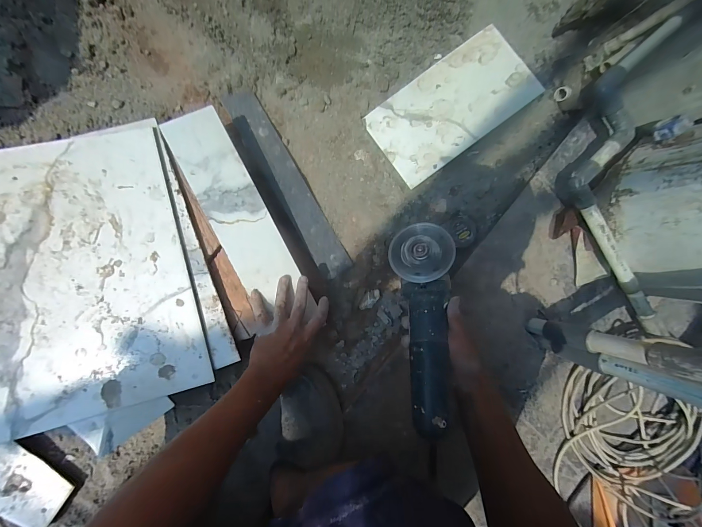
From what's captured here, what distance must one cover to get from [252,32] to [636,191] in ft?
2.720

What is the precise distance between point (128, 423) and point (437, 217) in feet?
2.103

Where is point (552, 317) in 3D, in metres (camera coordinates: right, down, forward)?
(0.427, 0.114, 0.651)

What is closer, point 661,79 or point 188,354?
point 188,354

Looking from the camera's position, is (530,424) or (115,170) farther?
(530,424)

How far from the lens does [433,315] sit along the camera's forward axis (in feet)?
1.436

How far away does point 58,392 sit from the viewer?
435mm

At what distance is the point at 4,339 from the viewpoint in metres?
0.426

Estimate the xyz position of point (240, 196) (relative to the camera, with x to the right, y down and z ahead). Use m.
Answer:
(-0.180, -0.108, 0.499)

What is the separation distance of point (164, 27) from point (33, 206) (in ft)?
1.320

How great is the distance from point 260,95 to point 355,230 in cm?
31.3

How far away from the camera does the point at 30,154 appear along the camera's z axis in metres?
0.446

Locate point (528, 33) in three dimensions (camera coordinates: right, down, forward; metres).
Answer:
(0.339, -0.439, 0.588)

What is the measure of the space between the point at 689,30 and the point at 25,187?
1.240m

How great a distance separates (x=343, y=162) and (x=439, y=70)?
249 mm

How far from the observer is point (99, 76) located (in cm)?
55.9

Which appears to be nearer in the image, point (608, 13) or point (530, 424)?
point (530, 424)

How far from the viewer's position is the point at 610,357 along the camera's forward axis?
0.496 m

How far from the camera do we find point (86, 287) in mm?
445

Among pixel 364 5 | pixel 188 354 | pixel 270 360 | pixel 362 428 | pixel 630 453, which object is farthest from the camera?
pixel 630 453

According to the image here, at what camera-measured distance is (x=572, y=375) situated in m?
0.666

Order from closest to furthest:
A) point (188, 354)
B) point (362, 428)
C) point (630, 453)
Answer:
point (188, 354), point (362, 428), point (630, 453)

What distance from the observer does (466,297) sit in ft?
2.020
